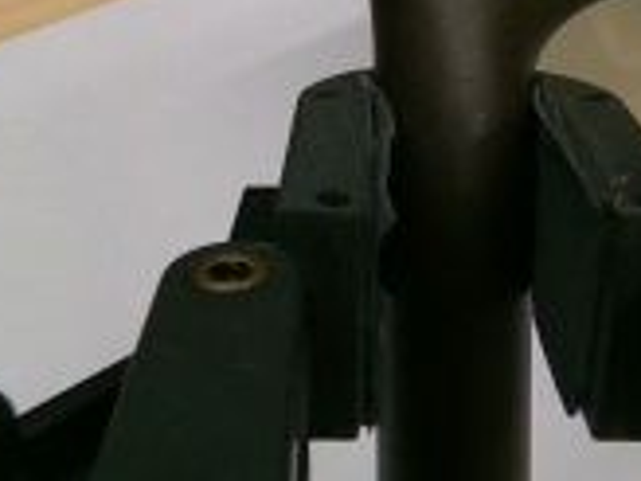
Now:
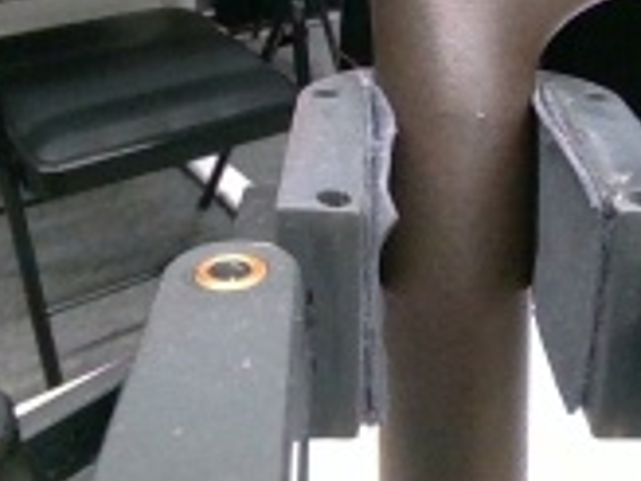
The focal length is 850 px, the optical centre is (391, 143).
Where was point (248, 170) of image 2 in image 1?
out of view
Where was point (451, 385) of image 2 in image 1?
moved
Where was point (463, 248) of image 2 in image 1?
moved
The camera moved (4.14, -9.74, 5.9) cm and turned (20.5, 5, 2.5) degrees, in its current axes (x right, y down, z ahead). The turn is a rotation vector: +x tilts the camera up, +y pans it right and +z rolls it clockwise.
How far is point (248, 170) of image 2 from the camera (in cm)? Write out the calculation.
Same point in image 1: out of view, so can't triangulate
Depth: about 171.7 cm
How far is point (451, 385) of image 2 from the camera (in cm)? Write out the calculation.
Same point in image 1: it moved, so can't triangulate
Depth: about 10.4 cm
